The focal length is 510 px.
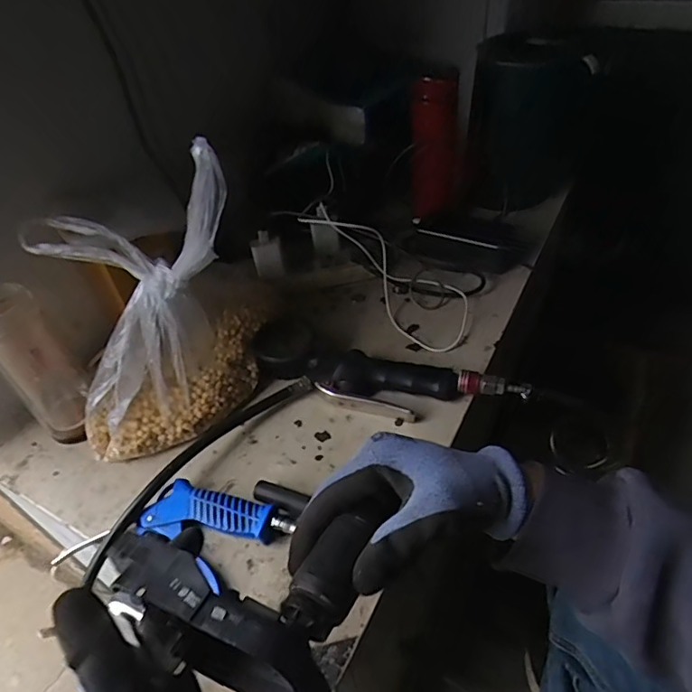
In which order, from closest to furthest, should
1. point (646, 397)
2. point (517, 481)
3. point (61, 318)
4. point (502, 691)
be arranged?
point (517, 481), point (61, 318), point (502, 691), point (646, 397)

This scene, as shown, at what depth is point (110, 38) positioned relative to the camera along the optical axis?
0.53 metres

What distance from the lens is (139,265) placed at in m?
0.50

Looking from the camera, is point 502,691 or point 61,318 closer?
point 61,318

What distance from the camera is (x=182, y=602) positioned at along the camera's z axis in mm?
246

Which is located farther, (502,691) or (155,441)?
(502,691)

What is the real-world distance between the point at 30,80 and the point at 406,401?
56.1 cm

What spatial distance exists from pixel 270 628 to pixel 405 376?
0.36 meters

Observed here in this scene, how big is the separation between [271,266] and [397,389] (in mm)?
245

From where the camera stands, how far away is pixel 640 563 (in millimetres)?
303

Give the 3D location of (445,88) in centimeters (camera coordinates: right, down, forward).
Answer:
(12.1, -31.3, 61.9)

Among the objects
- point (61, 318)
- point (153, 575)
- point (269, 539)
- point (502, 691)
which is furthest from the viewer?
point (502, 691)

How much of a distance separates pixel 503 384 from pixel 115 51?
541 millimetres

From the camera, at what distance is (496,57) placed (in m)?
0.68

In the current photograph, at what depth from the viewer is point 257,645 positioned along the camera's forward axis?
227mm

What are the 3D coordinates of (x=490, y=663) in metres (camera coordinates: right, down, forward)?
(0.211, 0.461, 0.741)

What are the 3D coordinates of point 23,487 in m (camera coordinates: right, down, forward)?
(-0.334, 0.147, 0.529)

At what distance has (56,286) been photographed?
0.62 metres

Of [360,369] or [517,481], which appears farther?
[360,369]

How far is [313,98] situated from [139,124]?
24.2cm

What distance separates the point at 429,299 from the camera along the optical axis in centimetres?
67.7

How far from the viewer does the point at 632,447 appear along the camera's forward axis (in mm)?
957

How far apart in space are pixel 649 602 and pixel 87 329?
637 millimetres
